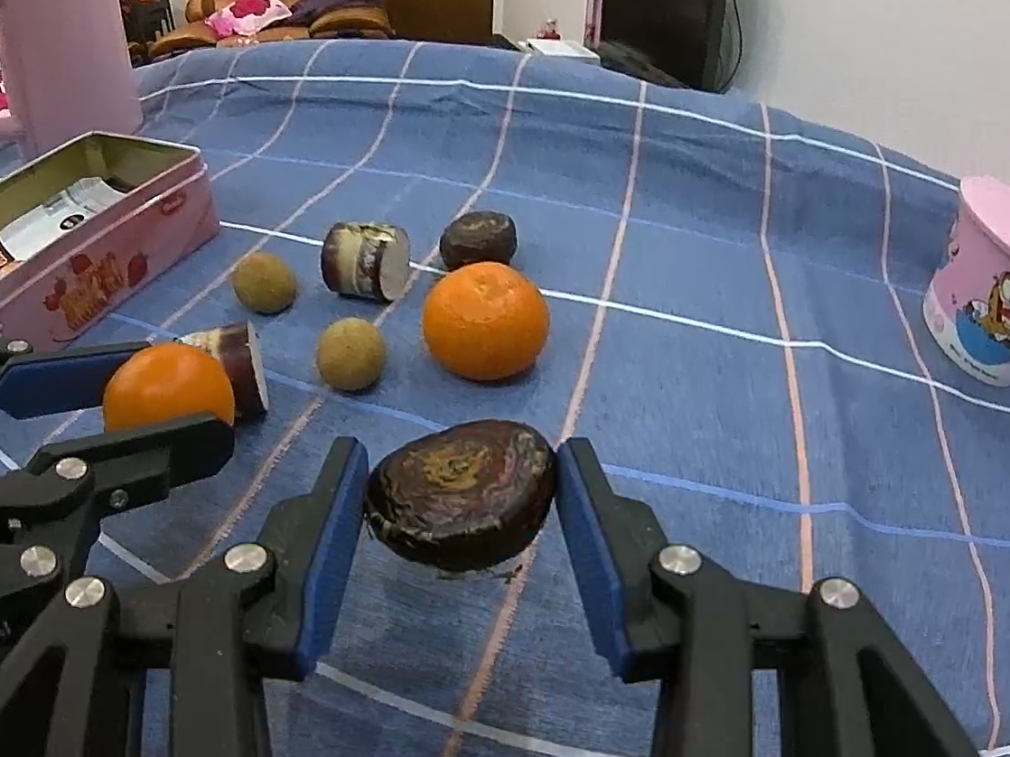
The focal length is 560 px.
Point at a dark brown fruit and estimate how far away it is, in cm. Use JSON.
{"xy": [462, 497], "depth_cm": 10.6}
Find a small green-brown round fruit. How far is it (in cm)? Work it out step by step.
Position in the image: (352, 350)
Edges: (350, 318), (350, 391)
Span in pixels = 391 - 318 = 73 px
True span: about 2.7 cm
Distance from the camera = focal length * true span / span in pixels = 560 * 2.7 / 73 = 20.7 cm
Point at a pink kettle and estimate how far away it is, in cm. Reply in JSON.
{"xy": [67, 77], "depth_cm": 37.4}
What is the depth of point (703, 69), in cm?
136.5
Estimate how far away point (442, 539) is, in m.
0.10
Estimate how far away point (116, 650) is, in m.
0.06
